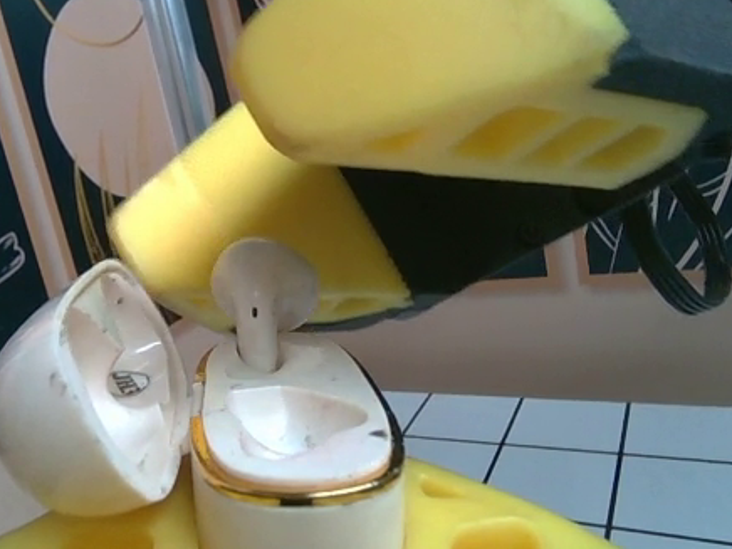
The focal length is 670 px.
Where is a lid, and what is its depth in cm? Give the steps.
Location: (88, 392)
Endpoints: (29, 320), (165, 495)
Span in pixels = √((165 - 29)² + (495 - 320)²) = 222 px
Physical span ≈ 2.7 cm
Depth = focal length · physical span / span in pixels = 670 · 2.7 / 222 = 8.1 cm
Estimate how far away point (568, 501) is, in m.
0.521
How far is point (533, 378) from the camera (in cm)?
74.7
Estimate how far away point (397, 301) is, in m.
0.141
